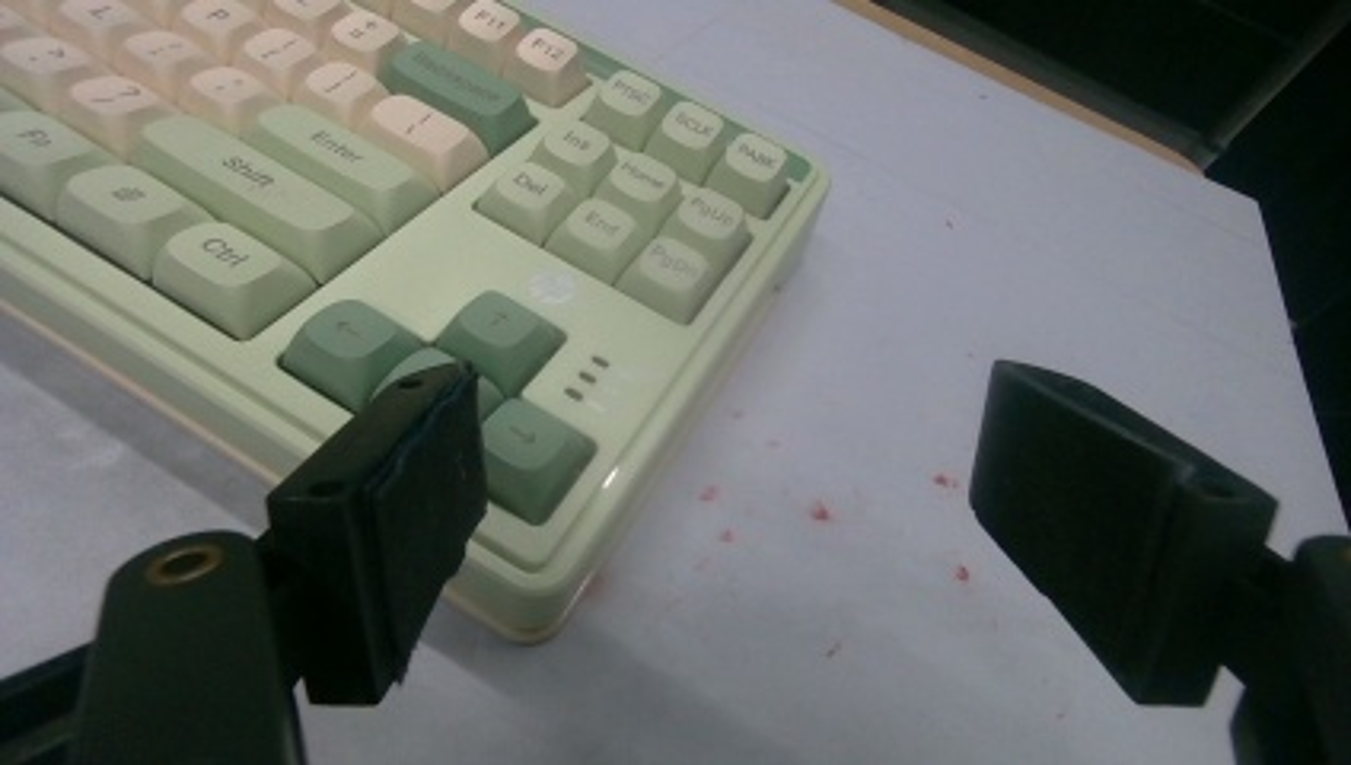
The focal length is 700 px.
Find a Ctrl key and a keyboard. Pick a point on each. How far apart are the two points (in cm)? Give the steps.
Ctrl key: pixel (221, 272), depth ≈ 12.6 cm
Keyboard: pixel (339, 196), depth ≈ 14.9 cm
Difference across the image ≈ 2.3 cm
Depth difference = 14.9 - 12.6 = 2.3 cm
Total distance = sqrt(difference across the image^2 + depth difference^2) = sqrt(2.3^2 + 2.3^2) = 3.3 cm
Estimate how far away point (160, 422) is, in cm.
13.5
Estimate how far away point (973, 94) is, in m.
0.353
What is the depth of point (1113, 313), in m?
0.259
